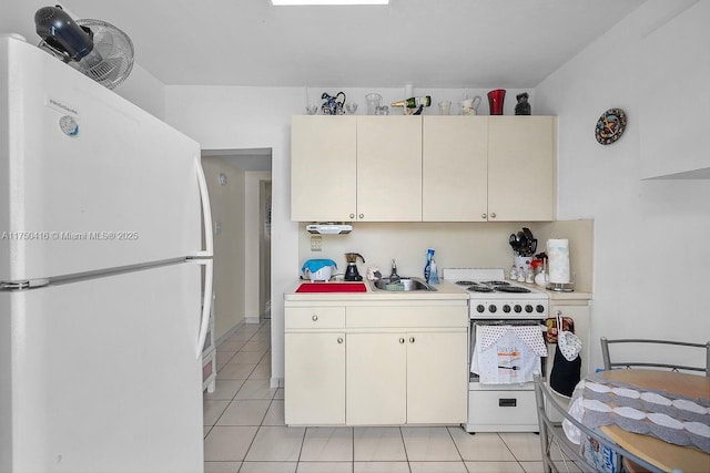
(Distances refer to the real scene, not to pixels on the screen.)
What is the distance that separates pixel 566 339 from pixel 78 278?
2276mm

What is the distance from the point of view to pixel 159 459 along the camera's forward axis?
1013 millimetres

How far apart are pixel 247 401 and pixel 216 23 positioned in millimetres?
2584

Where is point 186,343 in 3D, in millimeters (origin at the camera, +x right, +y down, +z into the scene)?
(-659, 422, 1203)

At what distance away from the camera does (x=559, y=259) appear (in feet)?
6.69

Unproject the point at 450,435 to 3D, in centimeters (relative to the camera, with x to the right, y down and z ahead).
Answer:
(62, 129, 199)

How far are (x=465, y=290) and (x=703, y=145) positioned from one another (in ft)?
4.23

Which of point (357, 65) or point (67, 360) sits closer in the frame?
point (67, 360)

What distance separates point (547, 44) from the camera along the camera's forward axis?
198cm

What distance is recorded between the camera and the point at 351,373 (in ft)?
6.45

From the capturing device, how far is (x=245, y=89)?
2541 mm

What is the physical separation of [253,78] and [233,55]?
1.01ft

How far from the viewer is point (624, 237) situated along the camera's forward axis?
1.75 metres

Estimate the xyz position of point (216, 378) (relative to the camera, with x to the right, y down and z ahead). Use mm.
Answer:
(-1248, 1283, 2771)

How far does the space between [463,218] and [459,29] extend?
3.96 feet

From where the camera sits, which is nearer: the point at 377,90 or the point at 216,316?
the point at 377,90

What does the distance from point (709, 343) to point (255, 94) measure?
309 cm

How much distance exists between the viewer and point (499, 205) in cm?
229

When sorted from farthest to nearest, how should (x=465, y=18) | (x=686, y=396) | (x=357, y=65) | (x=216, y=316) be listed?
(x=216, y=316), (x=357, y=65), (x=465, y=18), (x=686, y=396)

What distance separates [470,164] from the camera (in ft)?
7.46

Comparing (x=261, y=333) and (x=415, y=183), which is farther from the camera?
(x=261, y=333)

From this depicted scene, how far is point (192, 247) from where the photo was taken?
4.15 ft

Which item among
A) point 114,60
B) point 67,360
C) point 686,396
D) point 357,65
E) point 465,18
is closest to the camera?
point 67,360
